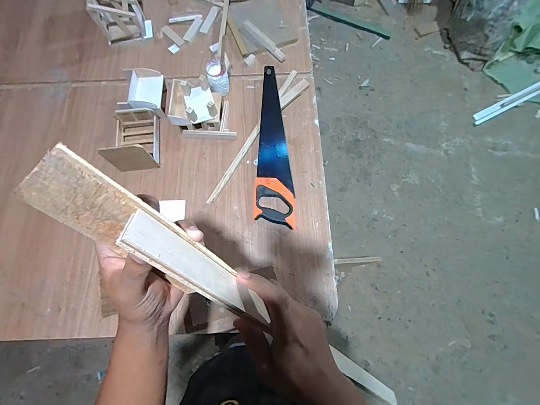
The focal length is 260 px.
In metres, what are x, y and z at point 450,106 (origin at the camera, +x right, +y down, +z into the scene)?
(1.170, -0.623, 1.712)

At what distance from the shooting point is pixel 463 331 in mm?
1329

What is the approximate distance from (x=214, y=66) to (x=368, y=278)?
1.233 m

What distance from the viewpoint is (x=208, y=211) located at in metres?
0.731

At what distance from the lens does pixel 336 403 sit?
253 mm

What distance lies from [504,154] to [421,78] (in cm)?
70.7

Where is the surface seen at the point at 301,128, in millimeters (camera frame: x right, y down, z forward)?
(98, -232, 816)

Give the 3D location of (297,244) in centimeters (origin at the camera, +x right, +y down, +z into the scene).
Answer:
(7.4, 11.5, 70.7)

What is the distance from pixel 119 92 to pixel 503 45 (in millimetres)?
2354

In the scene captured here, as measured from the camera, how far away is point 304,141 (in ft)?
2.637

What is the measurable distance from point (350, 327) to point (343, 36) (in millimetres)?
1931

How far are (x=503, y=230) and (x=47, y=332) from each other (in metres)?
2.079

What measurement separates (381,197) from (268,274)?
44.00 inches

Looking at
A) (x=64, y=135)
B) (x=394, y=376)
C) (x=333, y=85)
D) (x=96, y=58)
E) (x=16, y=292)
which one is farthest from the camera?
(x=333, y=85)

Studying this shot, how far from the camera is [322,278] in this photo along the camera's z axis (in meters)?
0.679

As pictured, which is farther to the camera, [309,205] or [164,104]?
[164,104]

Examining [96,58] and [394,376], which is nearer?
[96,58]

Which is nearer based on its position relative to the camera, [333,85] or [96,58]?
[96,58]

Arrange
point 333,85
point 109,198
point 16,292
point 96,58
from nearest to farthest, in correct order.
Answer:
1. point 109,198
2. point 16,292
3. point 96,58
4. point 333,85

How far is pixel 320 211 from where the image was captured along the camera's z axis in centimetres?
73.7

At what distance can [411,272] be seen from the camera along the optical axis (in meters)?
1.402

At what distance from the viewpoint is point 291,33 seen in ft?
3.006

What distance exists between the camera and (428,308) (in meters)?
1.342
